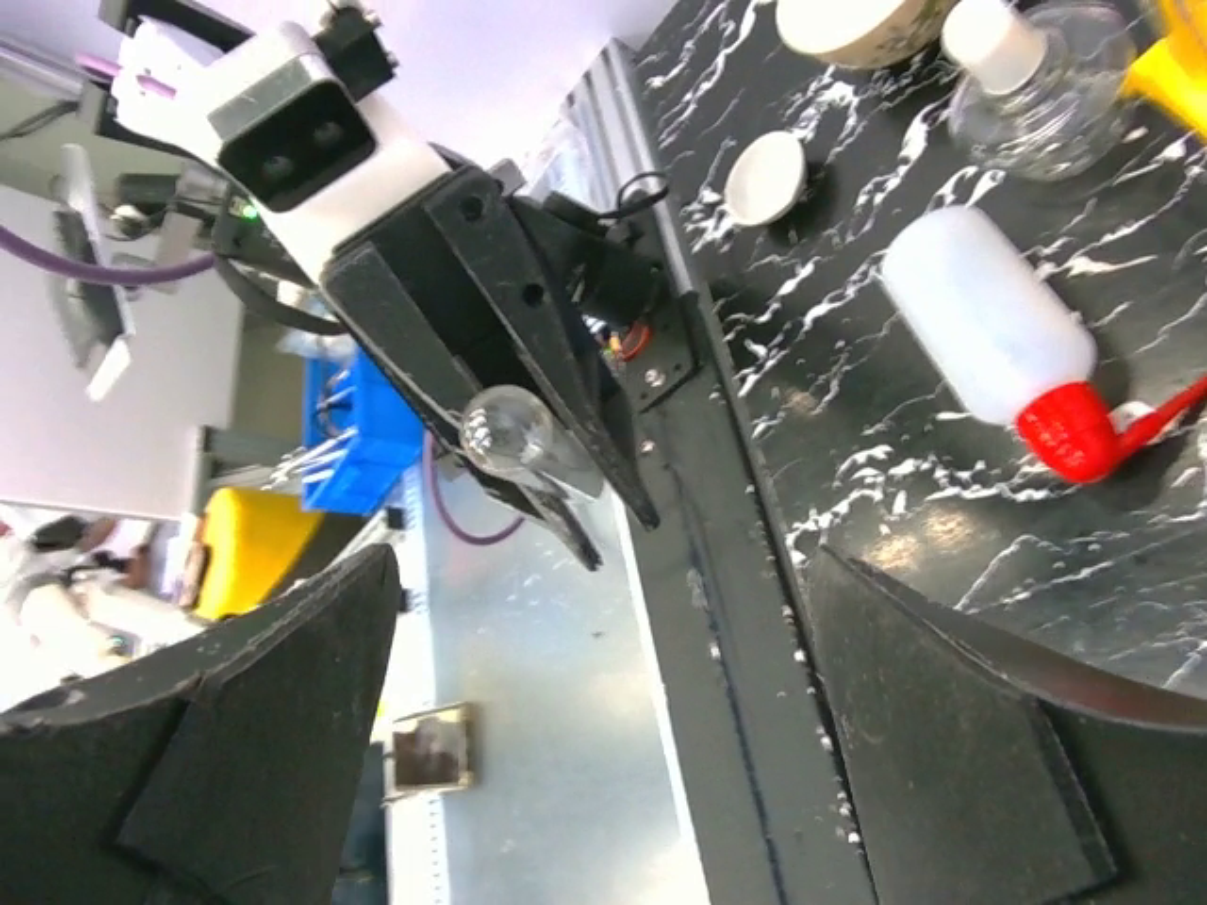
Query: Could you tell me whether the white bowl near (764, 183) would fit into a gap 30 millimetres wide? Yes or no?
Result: No
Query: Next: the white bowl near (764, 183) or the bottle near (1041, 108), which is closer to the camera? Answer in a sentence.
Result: The nearer to the camera, of the white bowl near (764, 183) and the bottle near (1041, 108), is the bottle.
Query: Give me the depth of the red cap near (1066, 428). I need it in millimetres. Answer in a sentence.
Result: The distance between the lens and the red cap near (1066, 428) is 311 millimetres.
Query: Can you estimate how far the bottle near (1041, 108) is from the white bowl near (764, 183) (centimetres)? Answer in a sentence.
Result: The distance of the white bowl near (764, 183) from the bottle near (1041, 108) is about 20.4 centimetres.
